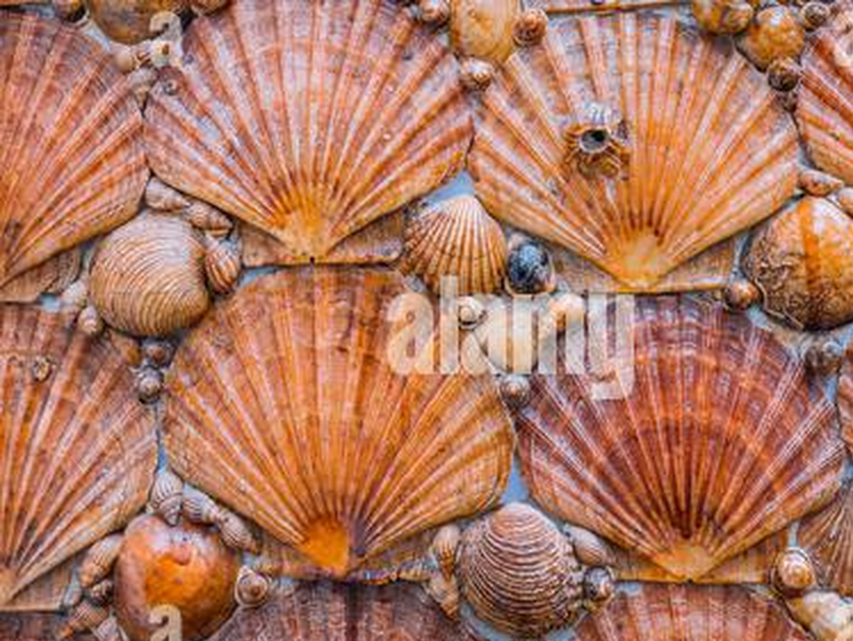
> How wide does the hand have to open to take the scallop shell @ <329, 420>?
4.7 in
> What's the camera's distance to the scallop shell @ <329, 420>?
22.2 in
